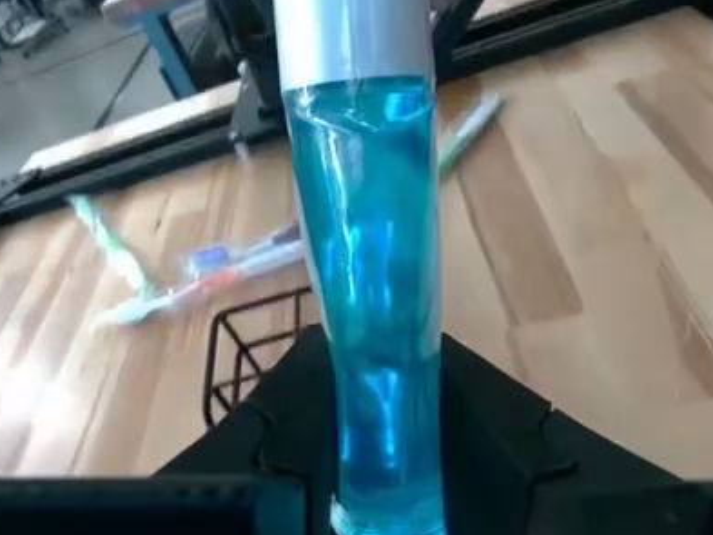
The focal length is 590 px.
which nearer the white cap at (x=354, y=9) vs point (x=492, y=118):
the white cap at (x=354, y=9)
